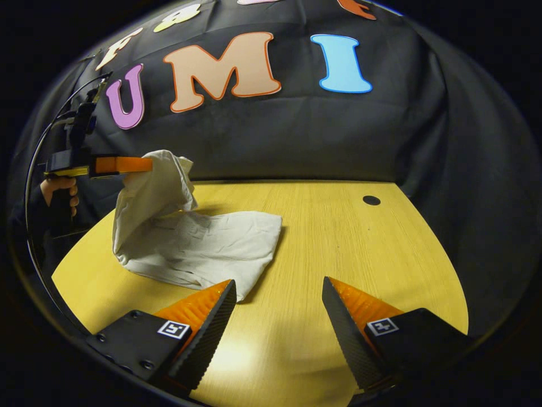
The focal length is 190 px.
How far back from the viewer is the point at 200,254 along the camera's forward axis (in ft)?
0.997

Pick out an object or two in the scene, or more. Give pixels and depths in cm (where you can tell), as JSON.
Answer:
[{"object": "trousers", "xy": [198, 249], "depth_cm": 33.0}, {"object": "dark sleeve", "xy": [31, 212]}, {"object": "thin black cable", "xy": [29, 177]}]

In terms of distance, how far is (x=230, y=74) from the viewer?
16.04 inches

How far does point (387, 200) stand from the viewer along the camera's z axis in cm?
45.1

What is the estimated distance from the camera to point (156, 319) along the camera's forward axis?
0.209ft

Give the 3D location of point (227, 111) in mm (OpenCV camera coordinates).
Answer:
(-142, -332, 497)

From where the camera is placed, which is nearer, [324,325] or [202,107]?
[324,325]

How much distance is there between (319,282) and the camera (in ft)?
0.873

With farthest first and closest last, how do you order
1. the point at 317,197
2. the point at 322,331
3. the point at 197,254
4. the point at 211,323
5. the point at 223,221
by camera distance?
the point at 317,197 → the point at 223,221 → the point at 197,254 → the point at 322,331 → the point at 211,323

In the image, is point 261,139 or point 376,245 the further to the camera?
point 261,139

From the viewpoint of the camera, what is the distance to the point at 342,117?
17.63 inches

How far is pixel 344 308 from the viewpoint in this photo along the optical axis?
9.1cm

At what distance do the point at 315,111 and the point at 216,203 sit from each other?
1.446 feet

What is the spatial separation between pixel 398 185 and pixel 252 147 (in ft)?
1.802

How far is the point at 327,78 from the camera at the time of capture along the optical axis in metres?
0.381

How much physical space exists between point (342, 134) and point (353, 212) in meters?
0.269

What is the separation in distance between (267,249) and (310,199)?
0.808 feet

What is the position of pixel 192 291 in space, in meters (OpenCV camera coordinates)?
(-0.141, 0.176, 0.264)
